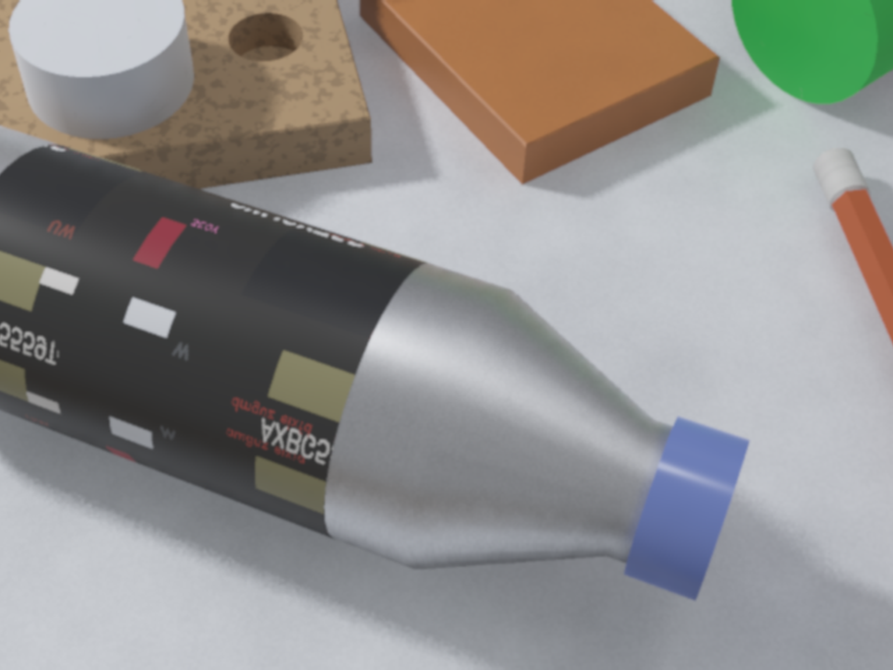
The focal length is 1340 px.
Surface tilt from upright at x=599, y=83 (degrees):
90
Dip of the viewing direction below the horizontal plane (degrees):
52
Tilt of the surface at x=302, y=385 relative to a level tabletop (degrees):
38
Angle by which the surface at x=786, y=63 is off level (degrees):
90
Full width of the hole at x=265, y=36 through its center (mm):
19
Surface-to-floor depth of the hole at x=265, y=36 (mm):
11
